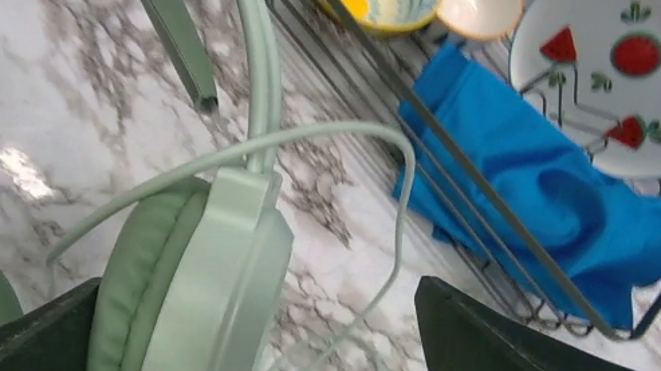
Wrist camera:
> The gripper stays where it is. In which sideways direction in the picture should the blue cloth at pixel (617, 240) be moved to line up with it?
A: right
B: left
B
> Is it true that advancing the gripper 6 centimeters would make its fingertips overshoot the blue cloth at pixel (617, 240)?
A: Yes
B: No
B
